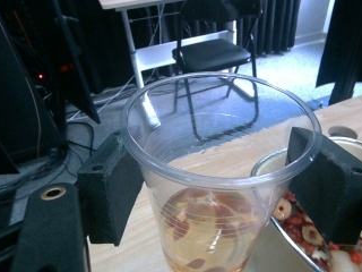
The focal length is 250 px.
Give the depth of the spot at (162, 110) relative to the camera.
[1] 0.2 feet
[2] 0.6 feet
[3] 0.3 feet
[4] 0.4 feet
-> 4
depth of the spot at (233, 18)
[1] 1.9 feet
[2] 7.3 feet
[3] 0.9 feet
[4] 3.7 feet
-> 4
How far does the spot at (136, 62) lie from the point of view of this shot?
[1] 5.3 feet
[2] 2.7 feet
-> 1
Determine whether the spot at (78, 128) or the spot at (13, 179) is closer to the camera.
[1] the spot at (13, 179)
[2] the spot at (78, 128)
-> 1
